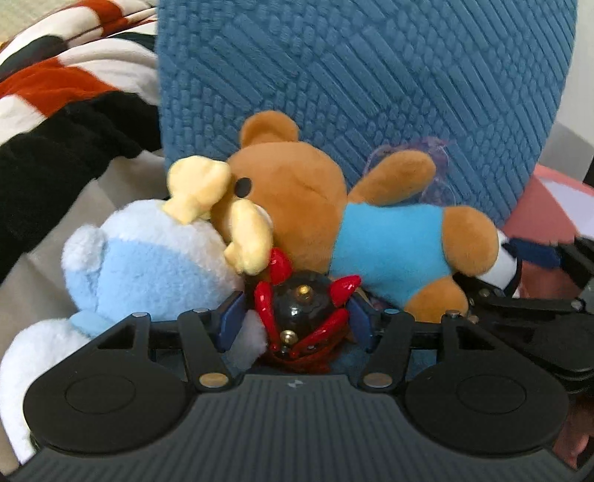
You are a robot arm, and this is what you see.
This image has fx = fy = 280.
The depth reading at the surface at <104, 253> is 10.5 cm.
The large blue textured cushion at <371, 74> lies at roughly 16.3 cm from the camera.
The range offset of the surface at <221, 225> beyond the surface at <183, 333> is 7.3 cm.
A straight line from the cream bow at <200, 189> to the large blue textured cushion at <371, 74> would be 13.5 cm long.
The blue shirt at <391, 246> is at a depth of 14.8 cm.
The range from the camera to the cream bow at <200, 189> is 14.6 cm.
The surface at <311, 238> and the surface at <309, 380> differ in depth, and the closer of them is the surface at <309, 380>.
